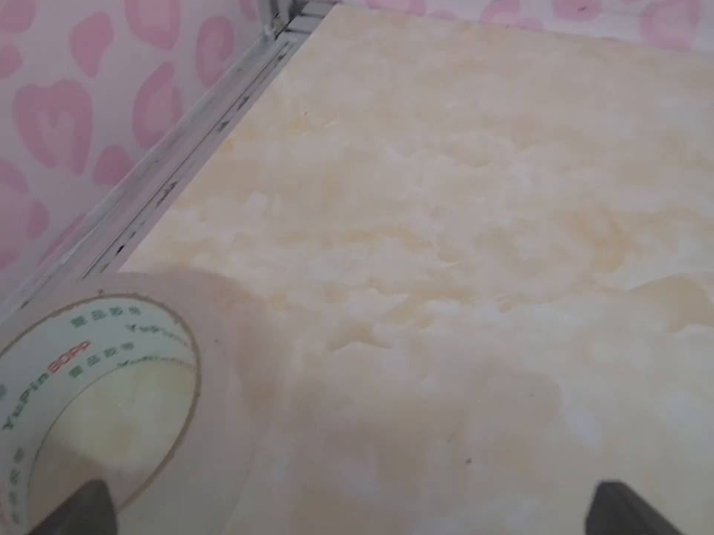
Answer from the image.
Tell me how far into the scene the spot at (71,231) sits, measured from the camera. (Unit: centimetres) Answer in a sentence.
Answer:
It's roughly 33 cm from the lens.
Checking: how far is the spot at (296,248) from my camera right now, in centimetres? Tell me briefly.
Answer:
Maybe 26 cm.
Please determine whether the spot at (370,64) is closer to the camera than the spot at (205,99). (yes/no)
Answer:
yes
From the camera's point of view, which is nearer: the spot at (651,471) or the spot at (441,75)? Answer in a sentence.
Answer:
The spot at (651,471) is closer.
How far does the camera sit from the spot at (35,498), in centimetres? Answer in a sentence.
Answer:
Its depth is about 19 cm.
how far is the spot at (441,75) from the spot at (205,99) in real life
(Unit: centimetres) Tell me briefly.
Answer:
About 20 cm apart.
